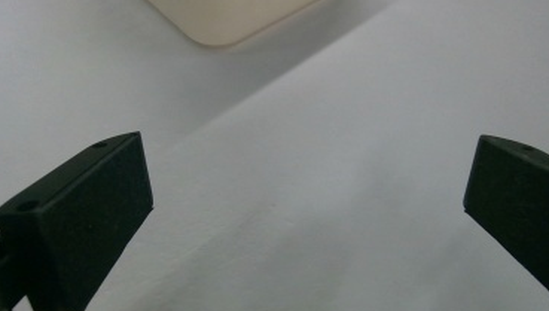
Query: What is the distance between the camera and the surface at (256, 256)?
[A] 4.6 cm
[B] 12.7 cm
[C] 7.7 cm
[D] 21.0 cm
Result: [B] 12.7 cm
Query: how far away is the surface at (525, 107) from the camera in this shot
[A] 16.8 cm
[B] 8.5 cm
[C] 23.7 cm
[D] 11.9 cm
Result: [A] 16.8 cm
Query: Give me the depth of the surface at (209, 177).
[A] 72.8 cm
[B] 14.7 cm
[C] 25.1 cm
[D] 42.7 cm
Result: [B] 14.7 cm
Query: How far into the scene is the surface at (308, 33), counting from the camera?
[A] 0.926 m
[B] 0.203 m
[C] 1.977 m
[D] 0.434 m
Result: [B] 0.203 m
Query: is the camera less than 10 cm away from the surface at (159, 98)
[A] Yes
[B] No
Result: [B] No
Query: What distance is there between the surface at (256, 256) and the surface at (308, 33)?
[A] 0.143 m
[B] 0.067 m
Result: [A] 0.143 m
